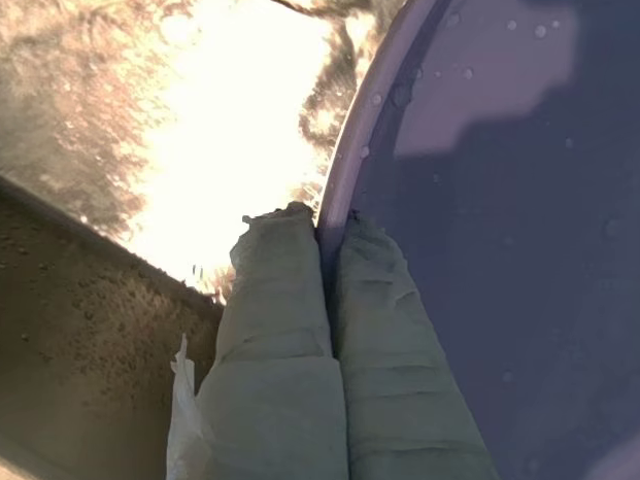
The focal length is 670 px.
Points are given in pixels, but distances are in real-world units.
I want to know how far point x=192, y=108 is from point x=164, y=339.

Just about 0.159 metres.

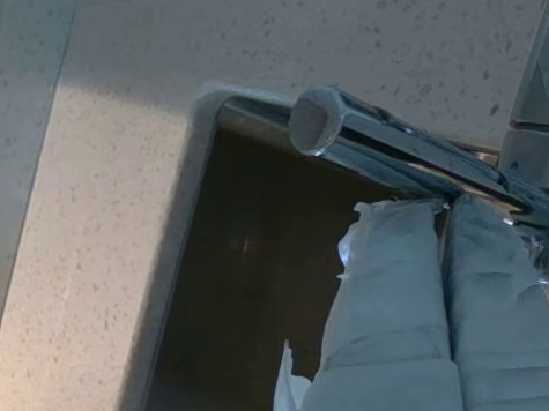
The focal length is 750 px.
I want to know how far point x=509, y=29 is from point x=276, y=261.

Just about 0.219 metres.

